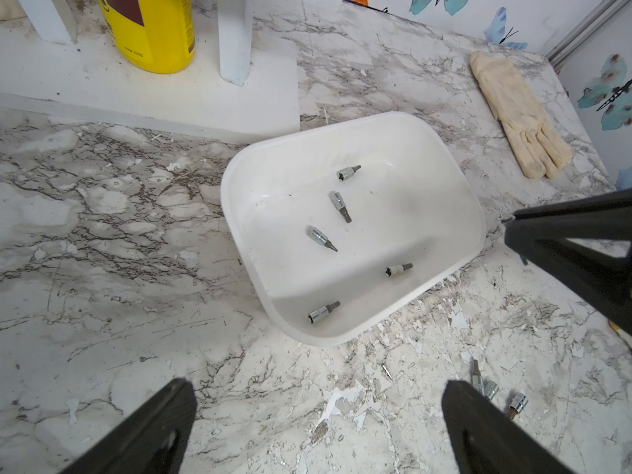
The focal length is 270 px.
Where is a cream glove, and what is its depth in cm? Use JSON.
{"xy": [541, 150], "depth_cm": 44.0}
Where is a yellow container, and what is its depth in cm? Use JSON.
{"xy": [149, 25], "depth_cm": 22.2}
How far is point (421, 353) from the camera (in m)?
0.277
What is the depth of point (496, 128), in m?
0.449
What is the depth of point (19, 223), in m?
0.207
